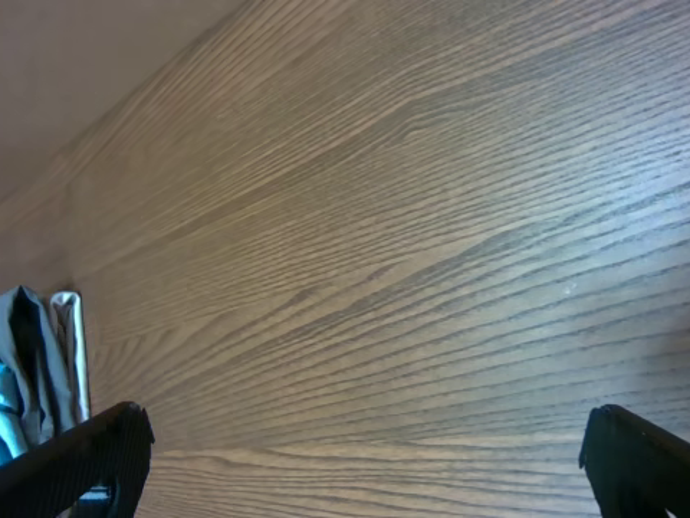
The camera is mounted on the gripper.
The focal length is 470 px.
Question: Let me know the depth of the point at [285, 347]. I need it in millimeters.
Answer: Close to 381 mm.

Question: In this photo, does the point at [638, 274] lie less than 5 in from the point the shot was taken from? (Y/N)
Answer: N

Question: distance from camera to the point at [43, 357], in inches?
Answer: Close to 21.4 in.

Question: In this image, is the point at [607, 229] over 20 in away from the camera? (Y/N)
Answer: N

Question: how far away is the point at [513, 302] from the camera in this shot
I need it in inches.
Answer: It's 10.8 in away.

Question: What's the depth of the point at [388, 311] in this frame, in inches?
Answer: I'd say 12.8 in.

